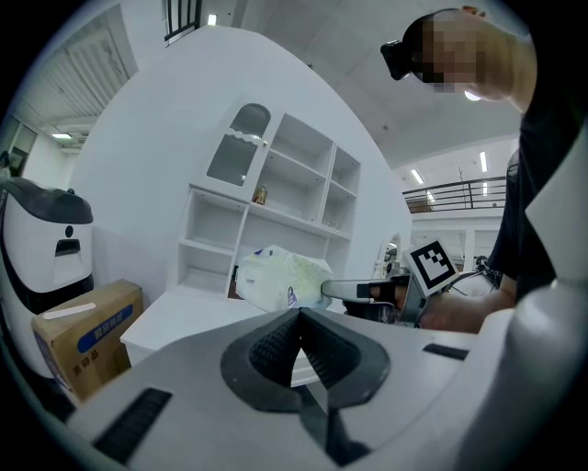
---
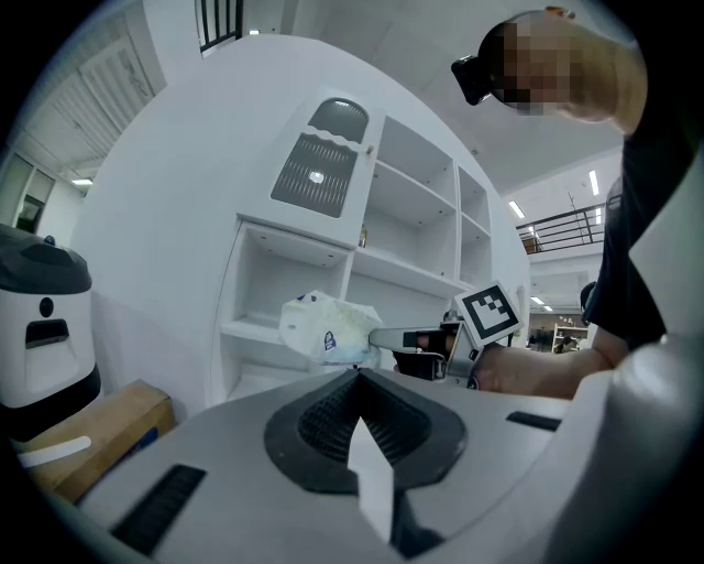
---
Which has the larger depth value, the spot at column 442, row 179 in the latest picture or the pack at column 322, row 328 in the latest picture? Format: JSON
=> {"value": "spot at column 442, row 179 in the latest picture"}
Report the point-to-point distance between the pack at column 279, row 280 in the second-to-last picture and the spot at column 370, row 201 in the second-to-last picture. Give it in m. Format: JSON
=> {"value_m": 1.50}
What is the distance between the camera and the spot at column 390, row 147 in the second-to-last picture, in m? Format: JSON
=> {"value_m": 3.95}
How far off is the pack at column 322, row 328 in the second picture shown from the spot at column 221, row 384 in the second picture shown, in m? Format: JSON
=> {"value_m": 0.37}
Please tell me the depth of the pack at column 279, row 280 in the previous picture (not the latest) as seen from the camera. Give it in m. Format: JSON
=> {"value_m": 0.18}
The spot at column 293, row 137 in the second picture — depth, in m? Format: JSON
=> {"value_m": 0.36}
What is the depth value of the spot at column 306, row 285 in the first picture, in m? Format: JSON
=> {"value_m": 0.20}
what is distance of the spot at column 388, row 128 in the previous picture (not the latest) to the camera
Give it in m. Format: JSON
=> {"value_m": 3.41}
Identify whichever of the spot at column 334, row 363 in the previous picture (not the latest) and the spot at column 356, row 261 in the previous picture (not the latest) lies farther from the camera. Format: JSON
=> {"value": "spot at column 356, row 261 in the previous picture (not the latest)"}
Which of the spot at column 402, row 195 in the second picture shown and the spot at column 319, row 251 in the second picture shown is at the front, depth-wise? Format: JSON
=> {"value": "spot at column 319, row 251 in the second picture shown"}
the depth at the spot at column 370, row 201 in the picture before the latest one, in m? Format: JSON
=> {"value_m": 1.35}
